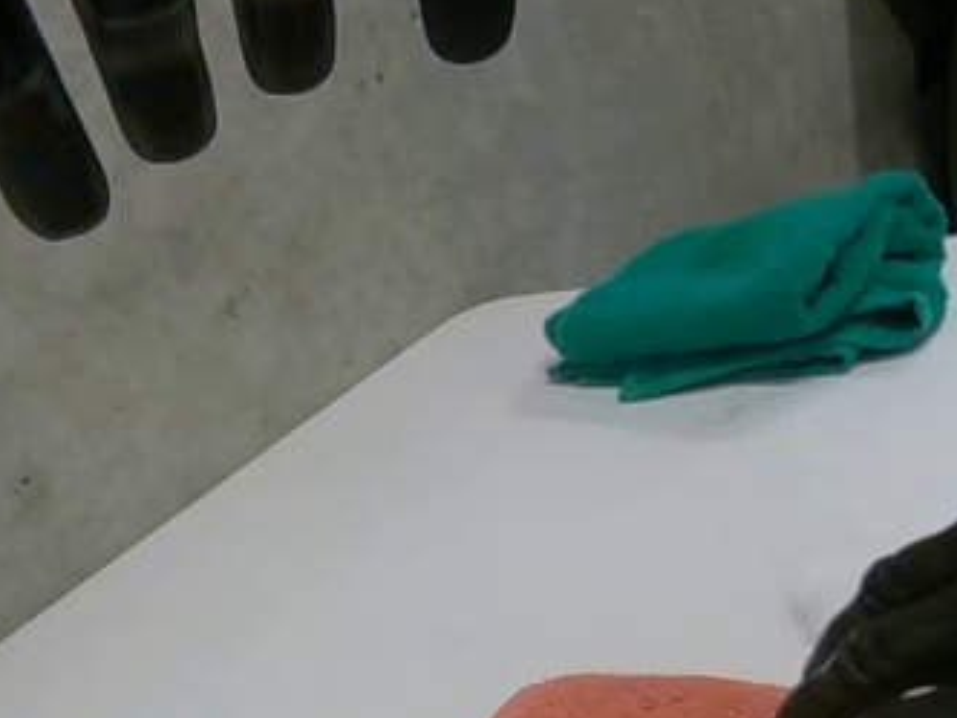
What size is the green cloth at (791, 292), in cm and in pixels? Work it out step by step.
Real span ≈ 23.8 cm
Edges: (559, 362), (943, 247)
Span in pixels = √((943 − 559)² + (362 − 247)²) = 401 px
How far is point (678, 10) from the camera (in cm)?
127.6
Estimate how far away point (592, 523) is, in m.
0.557
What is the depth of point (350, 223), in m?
0.918
